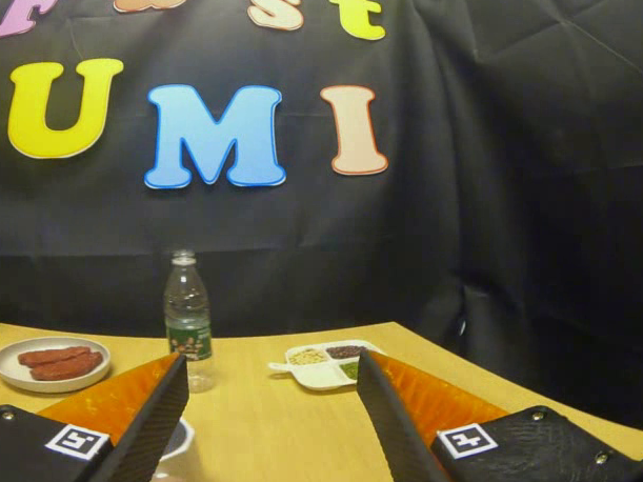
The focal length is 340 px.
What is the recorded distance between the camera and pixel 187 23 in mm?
722

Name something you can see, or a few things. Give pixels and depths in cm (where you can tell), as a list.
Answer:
- green label (193, 342): 41.3 cm
- small white cup (174, 467)
- light wooden table (281, 473): 25.4 cm

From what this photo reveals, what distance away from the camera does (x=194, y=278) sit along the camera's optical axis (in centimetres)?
42.3

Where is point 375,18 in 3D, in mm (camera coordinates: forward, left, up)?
(946, -214, 867)

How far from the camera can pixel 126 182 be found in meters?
0.692

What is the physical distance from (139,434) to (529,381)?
1008mm

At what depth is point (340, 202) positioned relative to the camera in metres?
0.896

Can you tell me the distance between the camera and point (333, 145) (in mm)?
887

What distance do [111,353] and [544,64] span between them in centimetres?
123.6

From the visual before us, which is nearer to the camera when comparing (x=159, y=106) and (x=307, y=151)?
(x=159, y=106)

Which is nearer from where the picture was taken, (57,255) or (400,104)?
(57,255)

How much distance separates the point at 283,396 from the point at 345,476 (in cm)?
18.6

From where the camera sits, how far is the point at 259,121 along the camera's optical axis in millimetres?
810

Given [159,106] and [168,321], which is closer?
[168,321]

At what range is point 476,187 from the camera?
95.7 cm

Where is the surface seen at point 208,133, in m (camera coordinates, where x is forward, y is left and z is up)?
(0.763, 0.268, 0.298)

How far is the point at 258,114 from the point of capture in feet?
2.652

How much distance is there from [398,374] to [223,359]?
1.609ft
